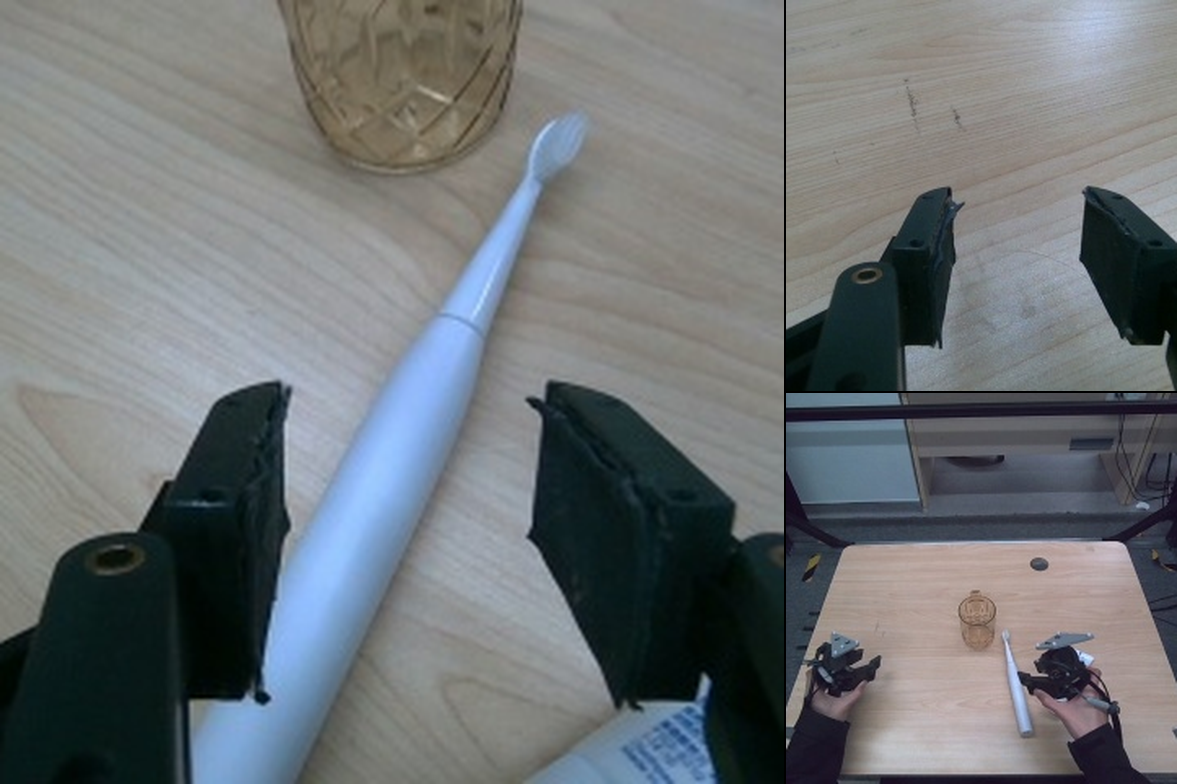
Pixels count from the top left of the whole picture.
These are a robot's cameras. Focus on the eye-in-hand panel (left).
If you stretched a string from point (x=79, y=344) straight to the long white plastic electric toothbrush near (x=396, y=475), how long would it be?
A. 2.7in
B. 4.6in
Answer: B
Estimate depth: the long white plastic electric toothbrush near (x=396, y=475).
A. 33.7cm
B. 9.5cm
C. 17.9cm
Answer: C
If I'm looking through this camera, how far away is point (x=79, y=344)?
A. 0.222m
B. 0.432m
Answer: A
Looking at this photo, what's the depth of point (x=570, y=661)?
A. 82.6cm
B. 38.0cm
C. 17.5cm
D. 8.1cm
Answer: C
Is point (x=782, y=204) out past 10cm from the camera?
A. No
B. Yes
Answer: B
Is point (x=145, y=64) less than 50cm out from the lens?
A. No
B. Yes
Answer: B
